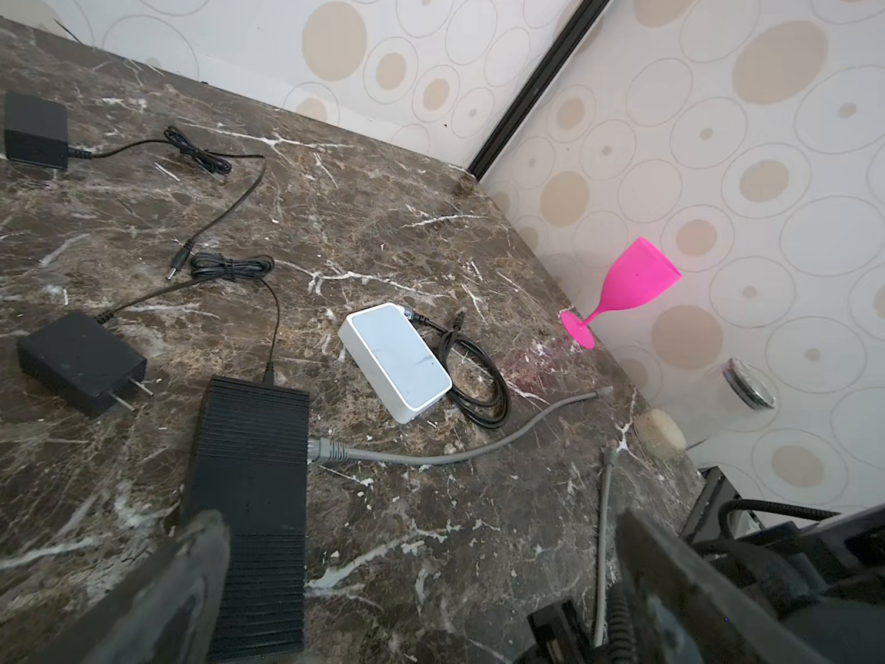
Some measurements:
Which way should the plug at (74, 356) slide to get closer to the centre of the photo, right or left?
Right

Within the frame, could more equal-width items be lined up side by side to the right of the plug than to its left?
Yes

